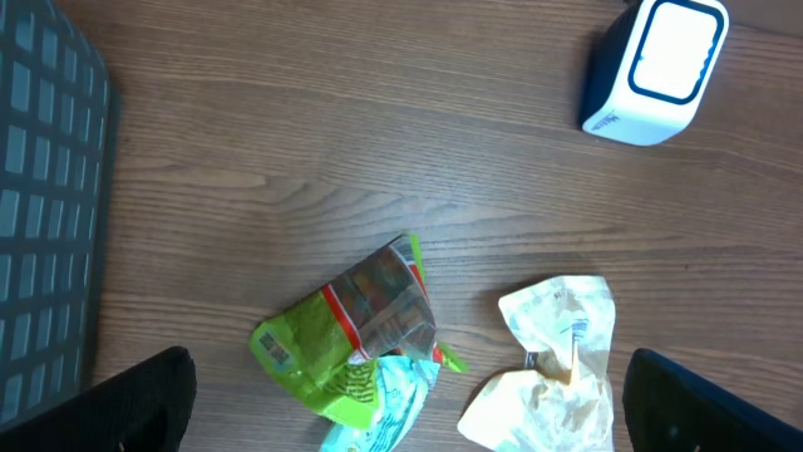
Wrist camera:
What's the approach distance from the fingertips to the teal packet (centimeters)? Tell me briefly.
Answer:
Something like 18.1 cm.
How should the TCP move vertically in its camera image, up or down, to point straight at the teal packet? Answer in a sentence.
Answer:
Go down.
